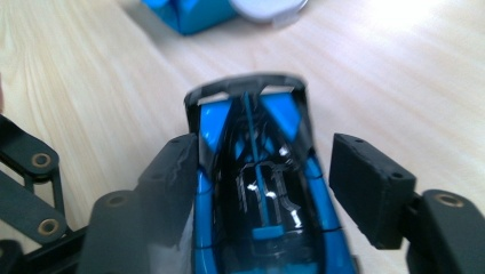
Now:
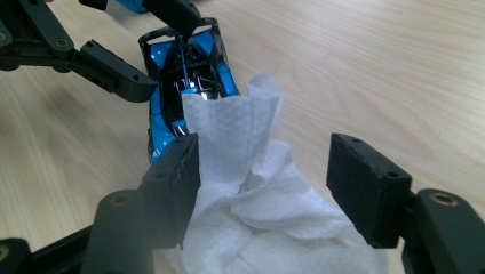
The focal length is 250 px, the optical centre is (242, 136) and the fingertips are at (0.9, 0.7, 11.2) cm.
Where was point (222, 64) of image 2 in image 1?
[311, 160]
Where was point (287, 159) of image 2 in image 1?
out of view
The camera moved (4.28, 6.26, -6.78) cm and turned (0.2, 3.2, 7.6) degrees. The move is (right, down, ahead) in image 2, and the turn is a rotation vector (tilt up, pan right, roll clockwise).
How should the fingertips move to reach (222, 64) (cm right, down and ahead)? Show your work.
In image 1: (311, 160)
Lens distortion: small
With the camera's turn undone = (311, 160) rotated by (-0.2, -3.2, -7.6) degrees = (299, 152)
Disparity in y = 152 - 64 = 88 px
Pixels from centre = 152 - 136 = 16 px
Depth = (focal length * move down - pixels from centre * move ahead) / disparity = (250 * 6.26 - 16 * (-6.78)) / 88 = (1565 - (-108.48)) / 88 = 1673.48 / 88 = 19.0 cm
Right of the camera = (x - centre x) * depth / focal length = (222 - 242) * 19.0 / 250 = -1.5 cm
Down from the camera = (y - centre y) * depth / focal length = (64 - 136) * 19.0 / 250 = -5.5 cm
Offset = (right, down, depth) - fingertips = (-1.5, -5.5, 19.0) - (0.9, 0.7, 11.2) = (-2.4, -6.2, 7.8) cm
Between the fingers? no
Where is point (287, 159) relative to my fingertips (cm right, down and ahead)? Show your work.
In image 1: out of view, so can't triangulate
Depth: about 15.2 cm
Right of the camera = (x - centre x) * depth / focal length = (287 - 242) * 15.2 / 250 = 2.7 cm
Down from the camera = (y - centre y) * depth / focal length = (159 - 136) * 15.2 / 250 = 1.4 cm
Offset = (right, down, depth) - fingertips = (2.7, 1.4, 15.2) - (0.9, 0.7, 11.2) = (1.8, 0.7, 4.0) cm
Between the fingers? no
